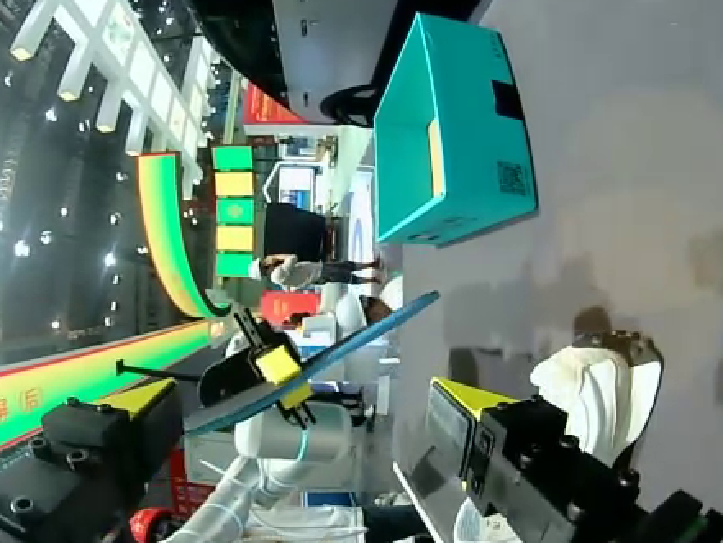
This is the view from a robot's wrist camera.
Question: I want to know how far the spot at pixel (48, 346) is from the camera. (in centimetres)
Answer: 413.7

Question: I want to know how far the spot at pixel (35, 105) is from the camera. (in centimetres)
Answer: 322.5

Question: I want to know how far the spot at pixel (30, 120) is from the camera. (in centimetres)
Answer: 321.3

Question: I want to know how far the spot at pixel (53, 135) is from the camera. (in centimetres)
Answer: 379.6

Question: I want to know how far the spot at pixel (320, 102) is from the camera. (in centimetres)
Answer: 330.8

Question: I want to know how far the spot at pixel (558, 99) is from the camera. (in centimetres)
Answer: 34.0

